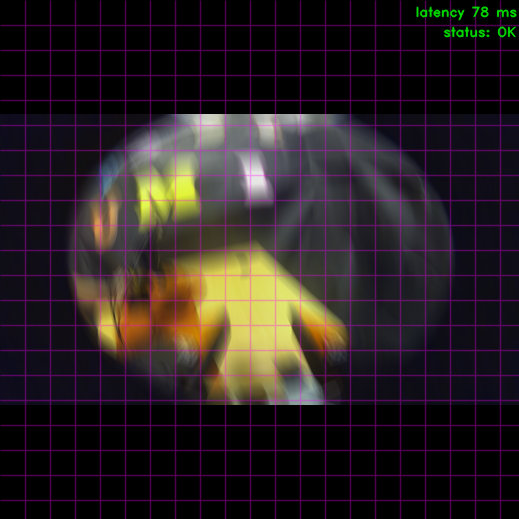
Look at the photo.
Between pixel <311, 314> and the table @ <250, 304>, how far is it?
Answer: 19.4cm
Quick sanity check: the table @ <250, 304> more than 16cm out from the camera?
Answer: Yes
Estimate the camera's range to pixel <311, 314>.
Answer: 32.6cm
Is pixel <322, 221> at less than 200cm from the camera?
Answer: Yes
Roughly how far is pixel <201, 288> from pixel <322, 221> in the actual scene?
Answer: 77.5cm
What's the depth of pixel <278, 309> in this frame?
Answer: 36.7cm
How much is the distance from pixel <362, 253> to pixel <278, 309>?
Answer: 55.0cm
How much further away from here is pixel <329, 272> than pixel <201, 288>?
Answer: 24.3cm
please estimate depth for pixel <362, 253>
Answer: 52.6cm
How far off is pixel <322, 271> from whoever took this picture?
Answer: 79.1cm
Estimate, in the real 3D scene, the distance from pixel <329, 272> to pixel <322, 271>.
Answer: 5.9cm
